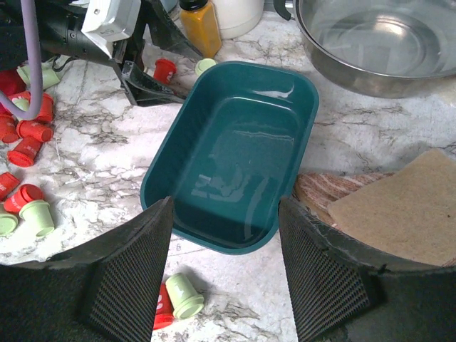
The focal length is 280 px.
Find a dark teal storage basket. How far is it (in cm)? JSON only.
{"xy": [229, 158], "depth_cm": 39.4}
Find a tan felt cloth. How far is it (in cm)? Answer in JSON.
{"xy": [402, 214], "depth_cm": 27.9}
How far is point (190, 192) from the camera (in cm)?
38.0
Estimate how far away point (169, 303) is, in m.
0.307
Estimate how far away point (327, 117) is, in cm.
40.1
